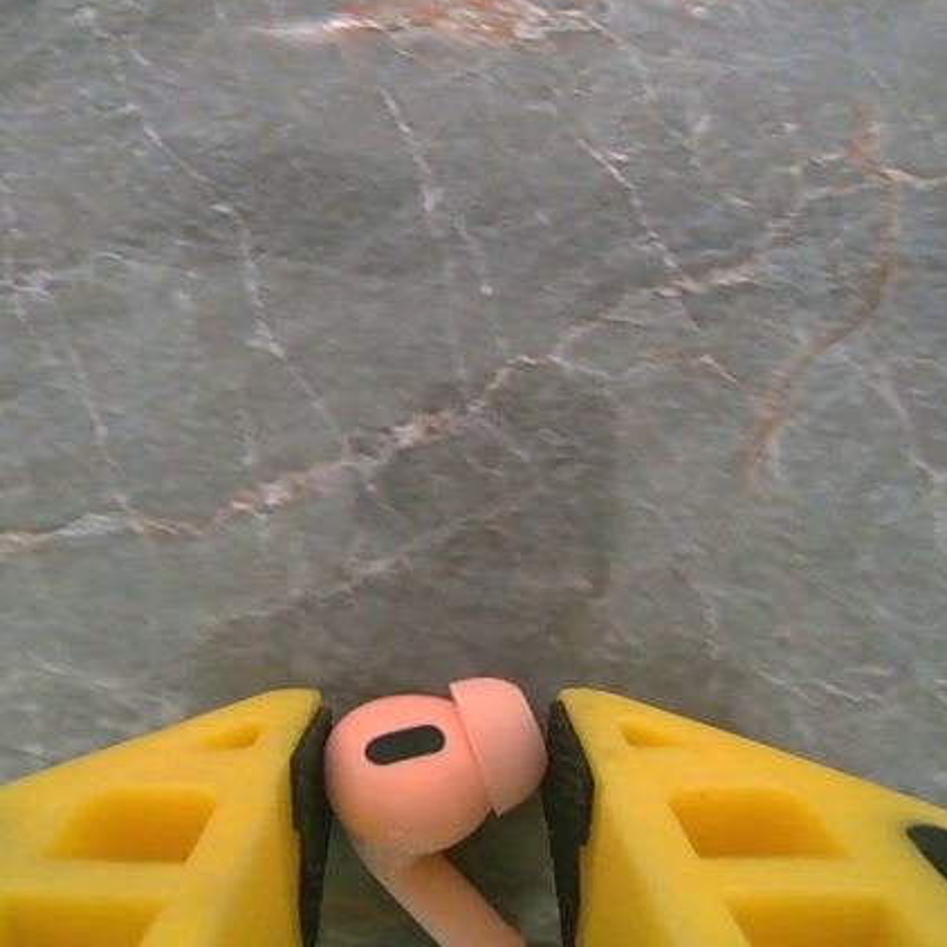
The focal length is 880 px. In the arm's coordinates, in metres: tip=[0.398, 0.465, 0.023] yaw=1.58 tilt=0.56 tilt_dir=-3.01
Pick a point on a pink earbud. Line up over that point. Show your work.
Pink earbud: at (427, 752)
Where the gripper would land: (443, 731)
Offset right in the image ≈ -0.001 m
Offset up in the image ≈ 0.000 m
Image right, in the arm's axes = (cos(yaw), sin(yaw)) = (cos(1.58), sin(1.58)) = (-0.009, 1.000)
Image up, in the arm's axes = (-sin(yaw), cos(yaw)) = (-1.000, -0.009)
Move = offset right · image right + offset up · image up = -0.001 · (-0.009, 1.000) + 0.000 · (-1.000, -0.009) = (0.000, -0.001) m
Target = tip + move = (0.398, 0.465) + (0.000, -0.001) = (0.398, 0.464) m
Distance to move = √(0.000² + (-0.001)²) = 0.001 m
Lined up before moving (within 0.02 m)? 0.001 < 0.02, so yes
